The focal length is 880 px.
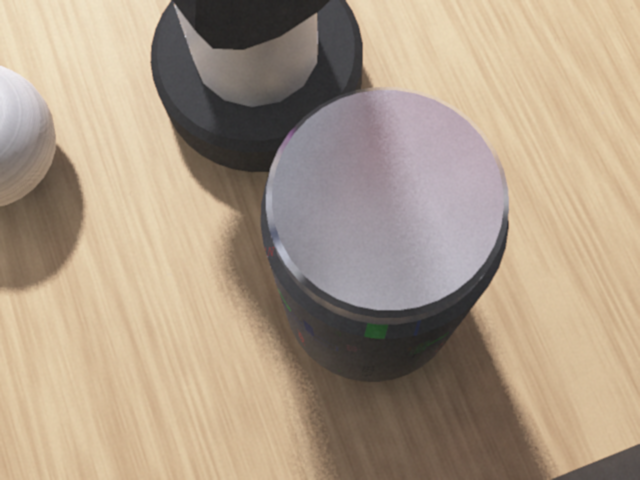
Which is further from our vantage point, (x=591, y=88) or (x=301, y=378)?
(x=591, y=88)

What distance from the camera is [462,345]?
1.332 ft

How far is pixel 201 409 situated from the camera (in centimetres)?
40.1

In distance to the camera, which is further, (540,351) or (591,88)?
(591,88)

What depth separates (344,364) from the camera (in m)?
0.35

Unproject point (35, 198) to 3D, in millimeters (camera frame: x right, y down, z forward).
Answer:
(-139, -20, 430)

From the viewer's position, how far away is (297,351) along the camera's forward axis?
0.41 m

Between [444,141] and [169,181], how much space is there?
0.20 metres

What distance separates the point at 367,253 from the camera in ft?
0.86

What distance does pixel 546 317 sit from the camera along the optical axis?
40.8cm

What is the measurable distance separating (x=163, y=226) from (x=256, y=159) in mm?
57

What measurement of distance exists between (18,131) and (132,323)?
0.10m

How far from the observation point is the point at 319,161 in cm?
27.0

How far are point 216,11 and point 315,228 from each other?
7.7 cm

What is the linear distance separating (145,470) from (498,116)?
238 millimetres

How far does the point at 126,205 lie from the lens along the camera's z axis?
1.403ft

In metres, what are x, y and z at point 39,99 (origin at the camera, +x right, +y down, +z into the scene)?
(-0.127, -0.064, 0.398)

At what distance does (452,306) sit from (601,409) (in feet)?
0.52

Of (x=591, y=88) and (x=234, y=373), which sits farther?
(x=591, y=88)

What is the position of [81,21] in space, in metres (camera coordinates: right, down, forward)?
(-0.124, -0.113, 0.455)

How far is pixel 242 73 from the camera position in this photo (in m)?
0.37
